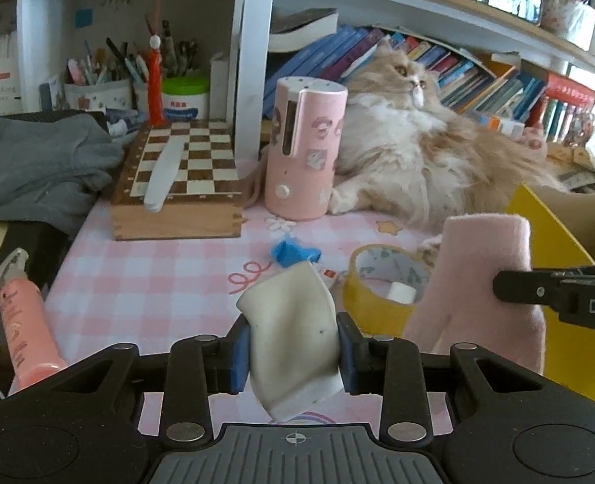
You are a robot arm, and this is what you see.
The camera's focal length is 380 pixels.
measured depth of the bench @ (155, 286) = 342 mm
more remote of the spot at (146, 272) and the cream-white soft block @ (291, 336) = the spot at (146, 272)
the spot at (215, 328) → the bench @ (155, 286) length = 79 mm
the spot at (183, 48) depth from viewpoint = 668 mm
